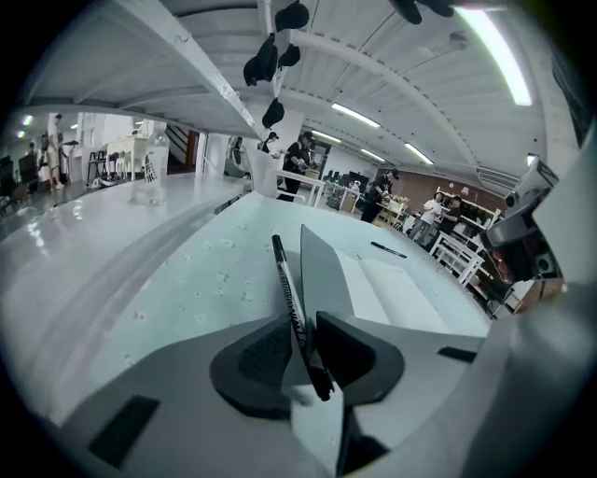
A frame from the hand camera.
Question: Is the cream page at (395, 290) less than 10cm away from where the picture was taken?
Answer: Nope.

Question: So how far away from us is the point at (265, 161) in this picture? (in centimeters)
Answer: Roughly 105.1cm.

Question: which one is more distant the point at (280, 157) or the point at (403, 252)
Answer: The point at (280, 157).

